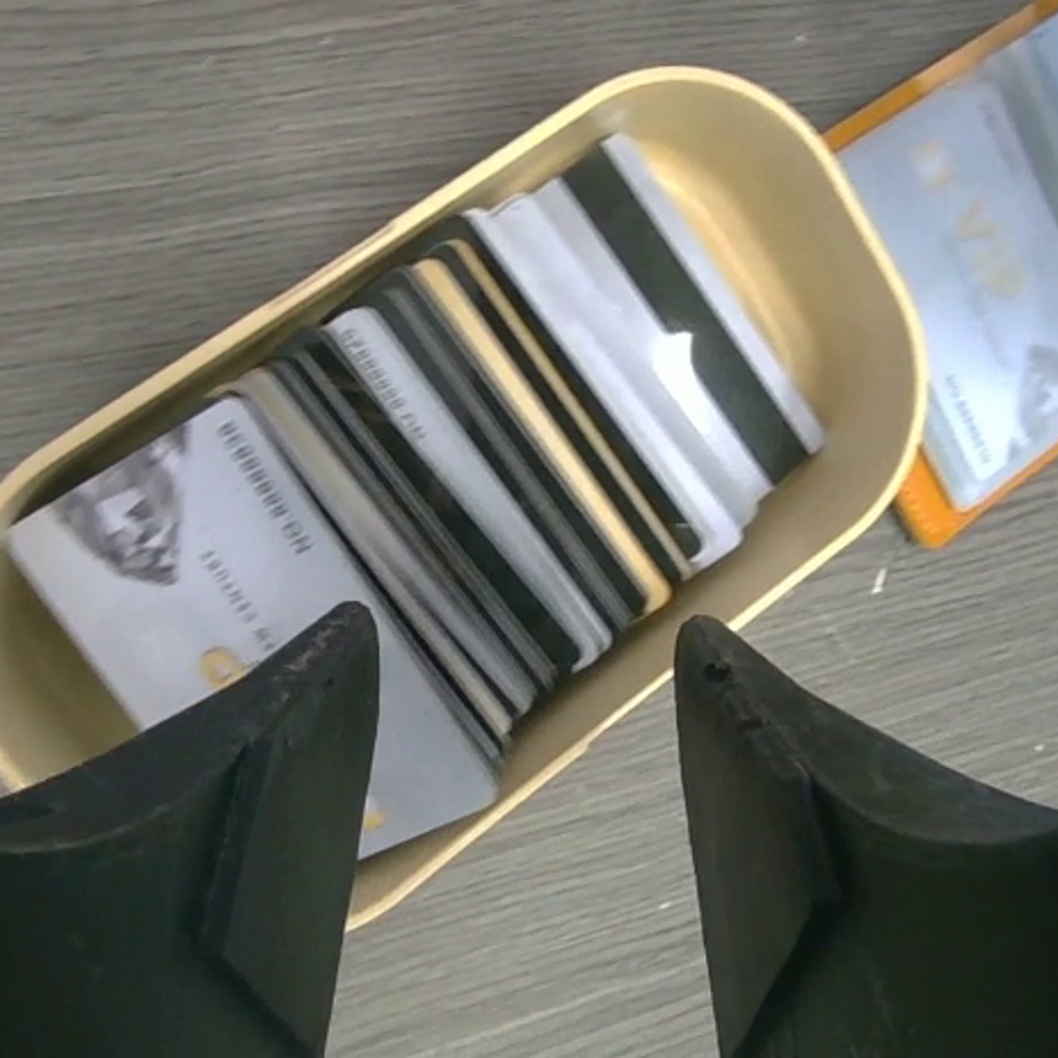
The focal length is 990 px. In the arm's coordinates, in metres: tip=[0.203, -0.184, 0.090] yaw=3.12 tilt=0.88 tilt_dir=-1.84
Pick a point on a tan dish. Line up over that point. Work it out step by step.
Tan dish: at (743, 165)
Where the gripper would land: (465, 605)
Gap right in the picture: about 0.062 m
Gap up in the picture: about 0.091 m
Picture right, in the arm's axes = (cos(yaw), sin(yaw)) = (cos(3.12), sin(3.12)) = (-1.000, 0.022)
Picture up, in the arm's axes = (-sin(yaw), cos(yaw)) = (-0.022, -1.000)
Move = gap right * picture right + gap up * picture up = 0.062 * (-1.000, 0.022) + 0.091 * (-0.022, -1.000) = (-0.064, -0.090) m
Target = tip + move = (0.203, -0.184) + (-0.064, -0.090) = (0.139, -0.274) m
Distance to move = sqrt((-0.064)^2 + (-0.090)^2) = 0.110 m
Already lined up (within 0.02 m)? 0.110 >= 0.02, so no
